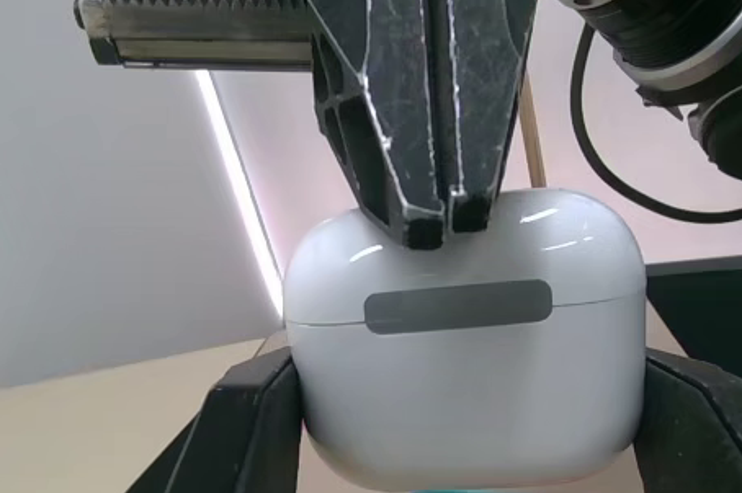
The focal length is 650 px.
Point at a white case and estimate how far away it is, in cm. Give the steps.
Pixel: (479, 361)
Endpoints: (295, 361), (644, 326)
Span in pixels = sqrt((644 - 295)^2 + (361 - 326)^2) = 351 px
True span: about 4.9 cm
Distance = focal length * true span / span in pixels = 650 * 4.9 / 351 = 9.1 cm
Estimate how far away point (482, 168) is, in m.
0.071
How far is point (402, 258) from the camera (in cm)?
8.5
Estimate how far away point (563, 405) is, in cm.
8.8
